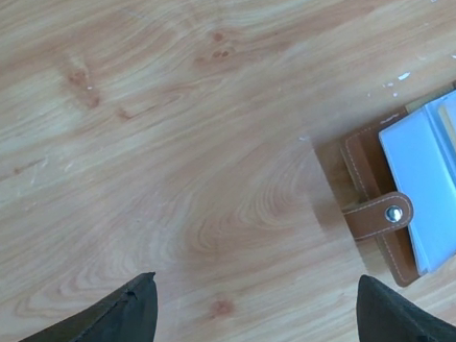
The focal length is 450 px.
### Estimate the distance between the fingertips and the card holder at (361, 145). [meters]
0.159

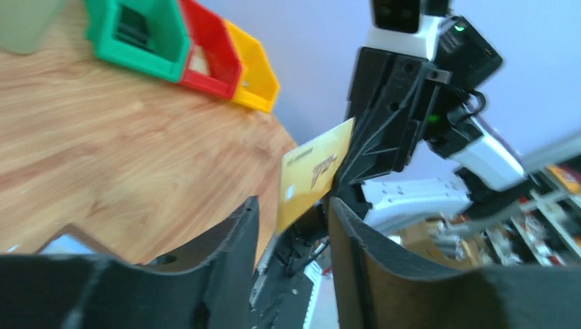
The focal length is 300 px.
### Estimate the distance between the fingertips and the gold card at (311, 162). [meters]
0.038

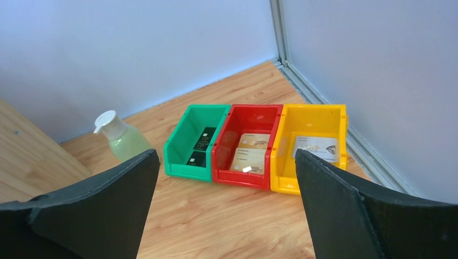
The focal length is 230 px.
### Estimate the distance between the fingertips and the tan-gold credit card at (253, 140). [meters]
0.398

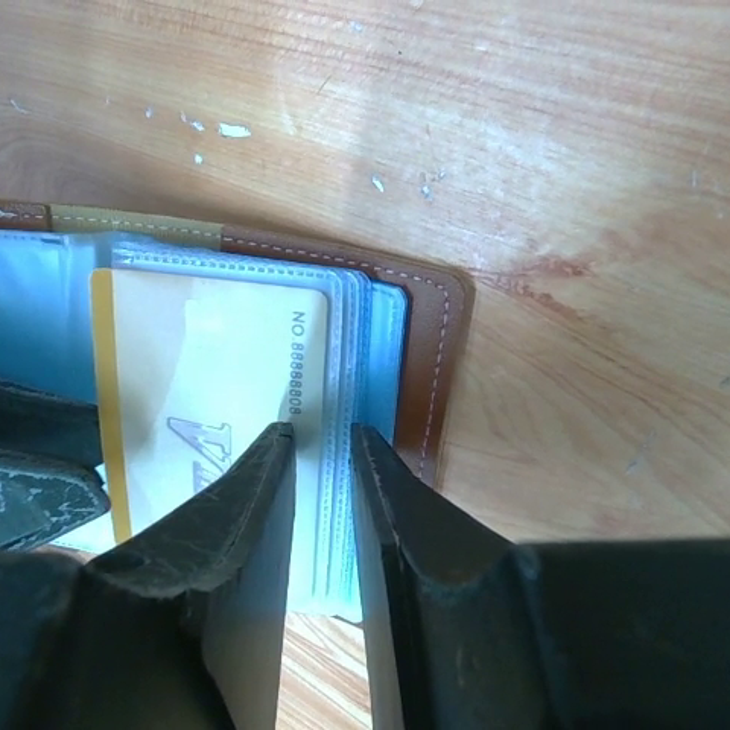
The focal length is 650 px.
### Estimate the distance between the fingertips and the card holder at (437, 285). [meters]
0.047

